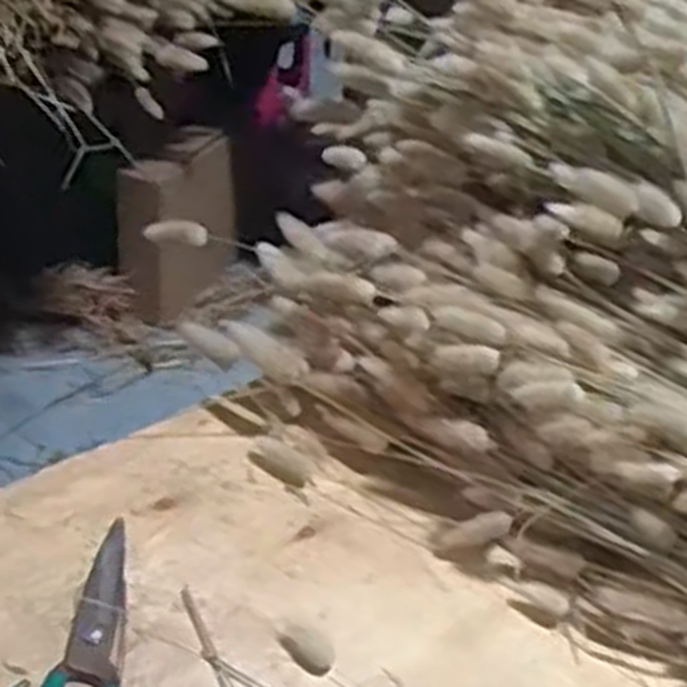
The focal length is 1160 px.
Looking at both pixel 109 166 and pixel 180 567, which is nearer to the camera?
pixel 180 567

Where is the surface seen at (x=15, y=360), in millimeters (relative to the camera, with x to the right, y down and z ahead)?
(-549, 27, 1894)

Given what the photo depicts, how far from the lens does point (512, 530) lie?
2.311 feet

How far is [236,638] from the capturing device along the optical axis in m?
0.637

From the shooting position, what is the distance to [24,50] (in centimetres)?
128.1

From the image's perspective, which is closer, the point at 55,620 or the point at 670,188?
the point at 55,620

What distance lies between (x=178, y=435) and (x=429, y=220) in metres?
0.240

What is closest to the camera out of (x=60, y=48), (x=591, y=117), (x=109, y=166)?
(x=591, y=117)

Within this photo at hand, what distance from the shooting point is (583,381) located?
0.706 m

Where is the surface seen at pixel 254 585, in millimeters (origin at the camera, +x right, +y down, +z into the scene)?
(-53, 144, 677)

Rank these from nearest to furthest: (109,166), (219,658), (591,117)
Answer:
(219,658) < (591,117) < (109,166)

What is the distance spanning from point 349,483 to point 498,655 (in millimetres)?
163

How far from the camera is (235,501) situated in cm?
74.3

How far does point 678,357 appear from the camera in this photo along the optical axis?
0.715 metres

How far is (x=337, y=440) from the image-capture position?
81.0 centimetres

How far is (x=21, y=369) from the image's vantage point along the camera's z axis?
6.105ft

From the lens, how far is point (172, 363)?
1830mm

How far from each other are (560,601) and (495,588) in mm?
39

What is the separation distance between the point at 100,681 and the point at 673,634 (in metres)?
0.317

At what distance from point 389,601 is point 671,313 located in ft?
0.788

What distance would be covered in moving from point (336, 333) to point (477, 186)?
0.163 metres

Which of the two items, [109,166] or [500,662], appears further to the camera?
[109,166]

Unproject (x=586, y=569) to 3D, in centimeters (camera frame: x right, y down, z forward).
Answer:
(14.2, 13.3, 69.0)
